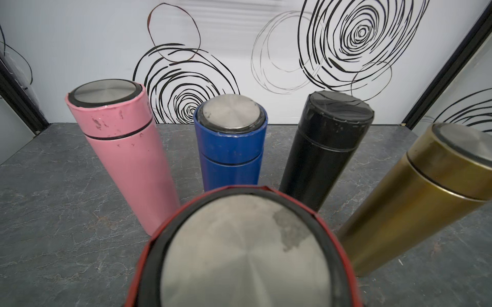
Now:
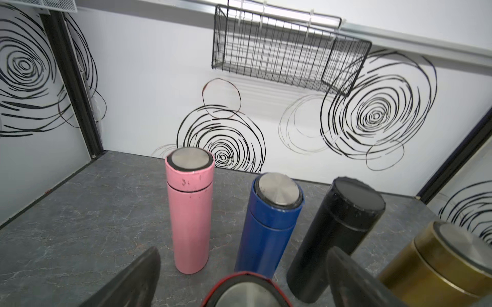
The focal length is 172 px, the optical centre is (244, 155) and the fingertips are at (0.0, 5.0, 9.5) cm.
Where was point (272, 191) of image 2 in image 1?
[222, 115]
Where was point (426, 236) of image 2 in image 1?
[423, 143]
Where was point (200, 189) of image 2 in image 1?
[128, 133]
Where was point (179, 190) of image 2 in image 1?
[99, 138]
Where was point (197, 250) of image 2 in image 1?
[161, 209]
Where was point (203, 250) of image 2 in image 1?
[170, 208]
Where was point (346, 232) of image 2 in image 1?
[327, 158]
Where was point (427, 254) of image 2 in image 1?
[424, 164]
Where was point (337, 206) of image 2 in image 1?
[314, 128]
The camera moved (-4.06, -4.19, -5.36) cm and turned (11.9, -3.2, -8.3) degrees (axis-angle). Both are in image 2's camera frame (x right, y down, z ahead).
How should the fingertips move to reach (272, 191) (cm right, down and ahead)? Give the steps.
In image 1: (222, 115)
Lens distortion: small, but non-square pixels can throw off triangulation
Depth by eye ≈ 20.0 cm
Right of the camera ≈ 3.3 cm
Down from the camera ≈ 3.9 cm
Offset = (right, down, depth) − fingertips = (3.3, 3.9, 20.0) − (0.0, 5.0, 9.5) = (3.3, -1.1, 10.5) cm
Between the fingers? no
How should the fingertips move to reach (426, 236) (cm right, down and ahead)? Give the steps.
In image 1: (423, 143)
Lens distortion: small, but non-square pixels can throw off triangulation
Depth by eye ≈ 19.5 cm
Right of the camera ≈ 20.7 cm
Down from the camera ≈ 8.6 cm
Offset = (right, down, depth) − fingertips = (20.7, 8.6, 19.5) − (0.0, 5.0, 9.5) = (20.7, 3.6, 10.0) cm
Between the fingers? no
